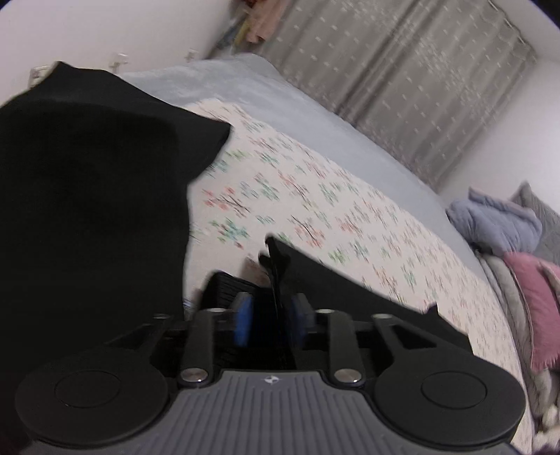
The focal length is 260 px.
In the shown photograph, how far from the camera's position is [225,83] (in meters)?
0.59

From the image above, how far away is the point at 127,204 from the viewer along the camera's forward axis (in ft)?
0.48

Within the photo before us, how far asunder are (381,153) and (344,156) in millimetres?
549

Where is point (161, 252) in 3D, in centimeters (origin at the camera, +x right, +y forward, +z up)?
(-7.3, 15.8, -1.0)

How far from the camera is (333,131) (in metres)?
0.79

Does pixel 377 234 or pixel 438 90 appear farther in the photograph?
pixel 438 90

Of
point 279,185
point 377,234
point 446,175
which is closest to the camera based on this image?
point 279,185

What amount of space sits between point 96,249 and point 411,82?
7.280 feet

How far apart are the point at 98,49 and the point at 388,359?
1.24 m

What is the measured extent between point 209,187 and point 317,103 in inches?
37.36

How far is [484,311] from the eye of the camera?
50.3cm

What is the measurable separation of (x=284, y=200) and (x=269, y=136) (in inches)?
7.02

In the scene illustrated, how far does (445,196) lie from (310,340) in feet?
7.91

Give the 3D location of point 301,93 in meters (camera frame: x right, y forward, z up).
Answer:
(0.120, 1.008, 0.629)

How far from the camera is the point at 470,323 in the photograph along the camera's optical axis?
403 mm

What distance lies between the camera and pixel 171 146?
0.17 m

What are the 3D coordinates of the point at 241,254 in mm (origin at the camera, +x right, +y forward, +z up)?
(-29, 229, -14)

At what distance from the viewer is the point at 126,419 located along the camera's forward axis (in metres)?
0.04

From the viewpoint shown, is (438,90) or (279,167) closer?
(279,167)

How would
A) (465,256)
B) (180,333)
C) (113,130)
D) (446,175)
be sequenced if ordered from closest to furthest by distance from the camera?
(180,333) → (113,130) → (465,256) → (446,175)

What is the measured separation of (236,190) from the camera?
0.946ft

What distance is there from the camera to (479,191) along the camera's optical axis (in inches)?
44.38

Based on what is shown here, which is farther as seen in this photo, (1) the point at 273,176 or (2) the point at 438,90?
(2) the point at 438,90
